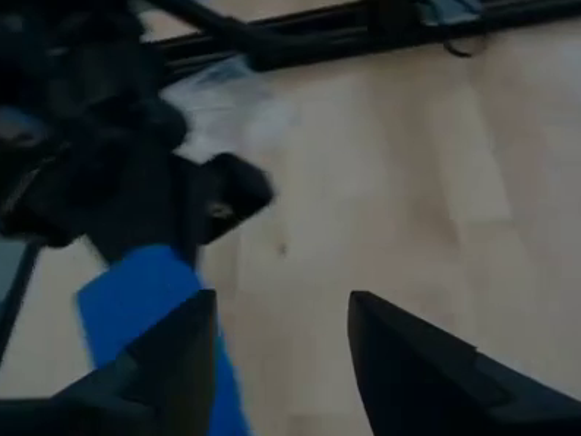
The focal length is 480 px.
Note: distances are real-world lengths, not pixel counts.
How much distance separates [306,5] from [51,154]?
19.36 inches

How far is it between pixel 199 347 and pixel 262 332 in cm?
28.5

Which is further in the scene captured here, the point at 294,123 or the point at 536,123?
the point at 294,123

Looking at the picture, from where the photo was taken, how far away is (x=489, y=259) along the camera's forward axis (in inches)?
14.36

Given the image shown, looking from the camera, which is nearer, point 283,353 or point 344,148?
point 283,353

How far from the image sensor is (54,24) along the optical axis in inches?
7.95

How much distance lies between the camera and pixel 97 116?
0.18 m

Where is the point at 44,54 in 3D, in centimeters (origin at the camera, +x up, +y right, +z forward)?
(5.6, -8.4, 15.5)

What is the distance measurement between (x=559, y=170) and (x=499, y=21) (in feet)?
0.63

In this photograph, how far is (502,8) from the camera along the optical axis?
0.51 metres

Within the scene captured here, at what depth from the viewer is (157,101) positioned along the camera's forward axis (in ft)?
0.67

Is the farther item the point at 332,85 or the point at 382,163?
the point at 332,85

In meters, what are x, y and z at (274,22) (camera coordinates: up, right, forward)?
(0.228, -0.020, 0.558)

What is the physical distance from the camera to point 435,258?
372 millimetres

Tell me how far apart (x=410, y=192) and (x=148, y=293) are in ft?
0.95

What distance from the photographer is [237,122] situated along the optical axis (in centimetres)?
50.0

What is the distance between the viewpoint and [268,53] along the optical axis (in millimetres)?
528
